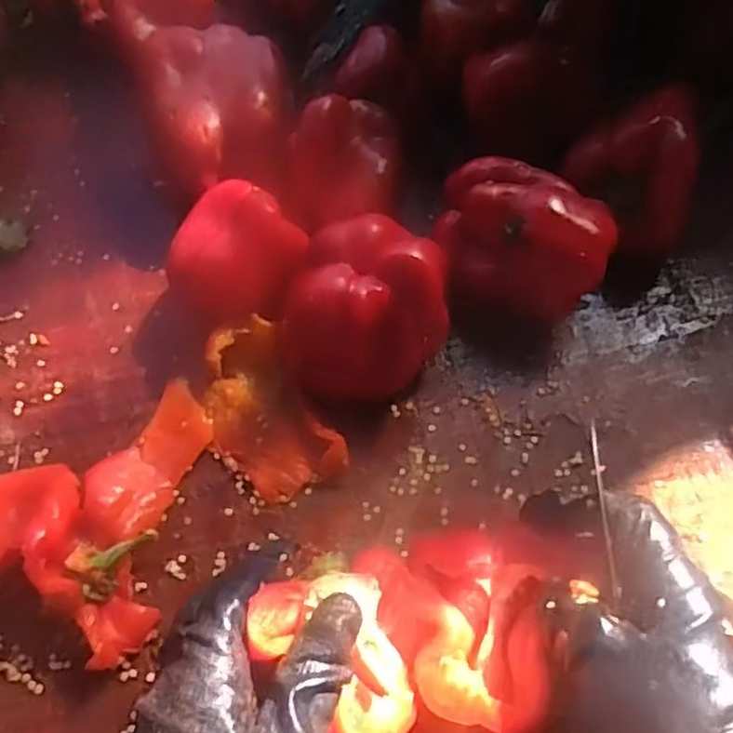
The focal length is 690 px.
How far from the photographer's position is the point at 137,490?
1.237 feet

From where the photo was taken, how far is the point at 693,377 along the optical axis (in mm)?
414

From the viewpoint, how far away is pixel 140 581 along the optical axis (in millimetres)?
361

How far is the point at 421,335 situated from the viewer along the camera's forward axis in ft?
1.215

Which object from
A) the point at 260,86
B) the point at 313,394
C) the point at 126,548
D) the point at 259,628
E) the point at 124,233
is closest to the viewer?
the point at 259,628

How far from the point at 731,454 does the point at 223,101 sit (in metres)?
0.374

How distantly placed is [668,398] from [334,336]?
0.204m

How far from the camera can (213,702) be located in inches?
9.96

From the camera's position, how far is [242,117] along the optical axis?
0.435 metres

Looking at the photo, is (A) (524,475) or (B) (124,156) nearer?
(A) (524,475)

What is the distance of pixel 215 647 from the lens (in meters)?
0.267

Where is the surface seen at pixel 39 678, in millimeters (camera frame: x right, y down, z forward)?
(-163, 155, 341)

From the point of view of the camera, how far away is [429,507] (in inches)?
14.92

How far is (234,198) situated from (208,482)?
6.52 inches

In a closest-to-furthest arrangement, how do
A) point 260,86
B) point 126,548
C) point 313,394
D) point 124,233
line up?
point 126,548, point 313,394, point 260,86, point 124,233

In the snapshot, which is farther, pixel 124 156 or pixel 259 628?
pixel 124 156

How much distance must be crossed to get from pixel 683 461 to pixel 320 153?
277 millimetres

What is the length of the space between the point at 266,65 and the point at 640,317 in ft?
0.971

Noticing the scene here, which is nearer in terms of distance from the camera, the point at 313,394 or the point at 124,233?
the point at 313,394

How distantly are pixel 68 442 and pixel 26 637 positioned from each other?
10.8 centimetres

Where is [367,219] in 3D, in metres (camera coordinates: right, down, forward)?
(0.001, -0.083, 0.385)

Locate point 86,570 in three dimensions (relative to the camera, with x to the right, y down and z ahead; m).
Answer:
(-0.137, 0.100, 0.337)

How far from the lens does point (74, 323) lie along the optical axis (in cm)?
44.4
